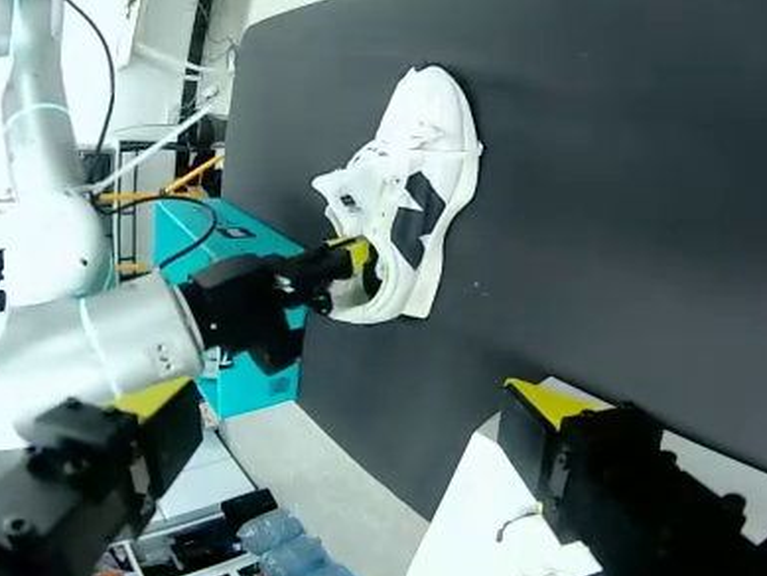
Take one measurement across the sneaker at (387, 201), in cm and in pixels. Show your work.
Actual size: about 28.1 cm
Edge pixels: (344, 320), (437, 68)
Size in the image = sqrt((437 - 344)^2 + (320 - 68)^2) = 269 px
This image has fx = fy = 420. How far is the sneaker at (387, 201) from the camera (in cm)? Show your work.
Depth = focal length * actual size / size in the image = 420 * 28.1 / 269 = 43.9 cm
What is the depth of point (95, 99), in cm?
259.6
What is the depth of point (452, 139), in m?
0.393
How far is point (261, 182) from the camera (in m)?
0.777
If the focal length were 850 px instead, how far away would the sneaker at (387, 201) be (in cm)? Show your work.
Depth = focal length * actual size / size in the image = 850 * 28.1 / 269 = 88.8 cm
